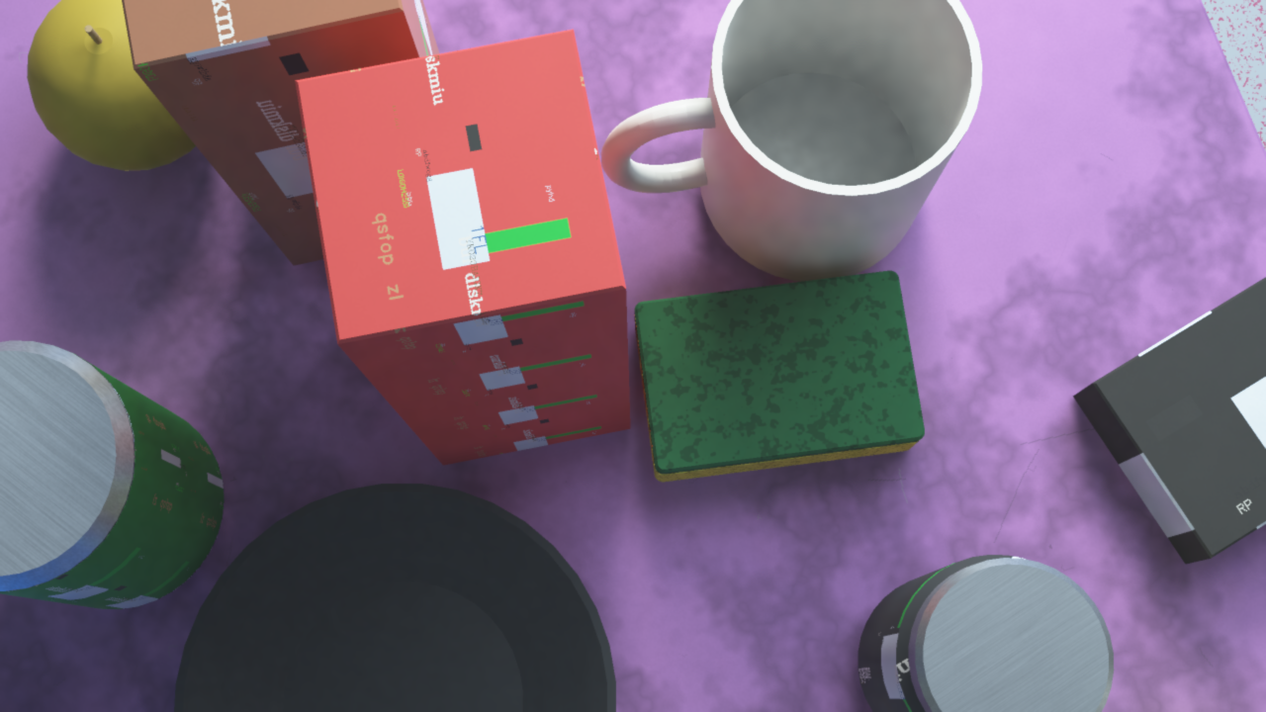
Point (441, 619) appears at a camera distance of 54.8 cm.
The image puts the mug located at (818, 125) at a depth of 58.5 cm.
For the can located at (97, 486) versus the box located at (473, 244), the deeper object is the can.
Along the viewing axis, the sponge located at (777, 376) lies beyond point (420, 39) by 8.2 cm.
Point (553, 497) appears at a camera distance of 56.1 cm.
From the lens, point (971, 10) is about 59.9 cm away.
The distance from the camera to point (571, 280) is 36.7 cm.
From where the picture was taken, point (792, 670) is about 54.8 cm away.
